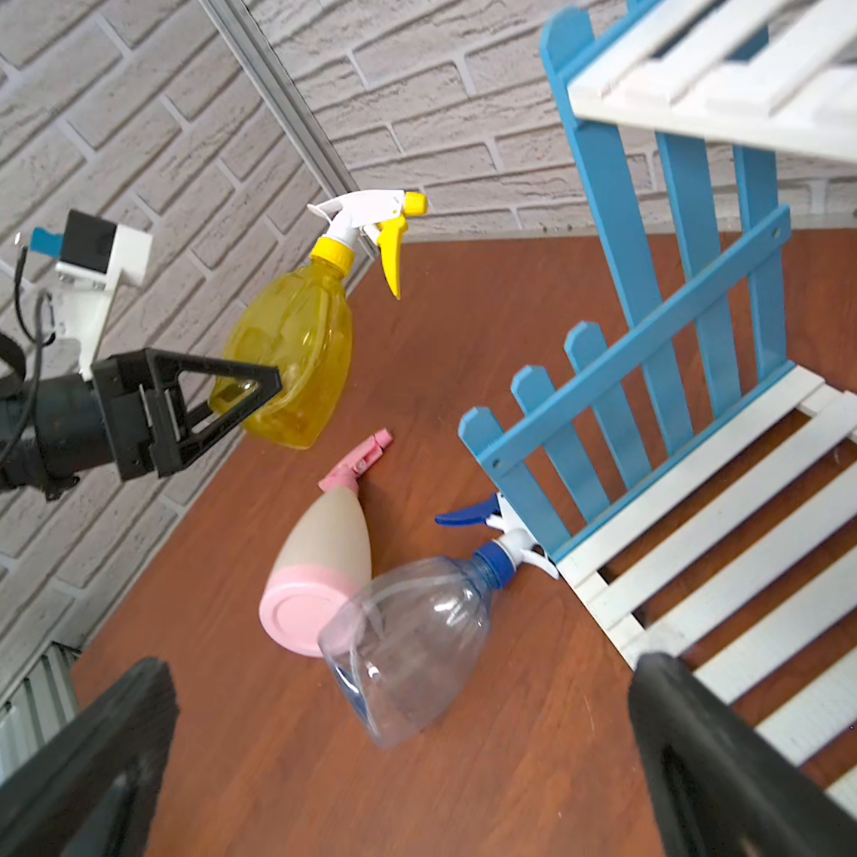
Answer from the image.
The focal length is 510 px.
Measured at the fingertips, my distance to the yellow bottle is 30.5 cm.
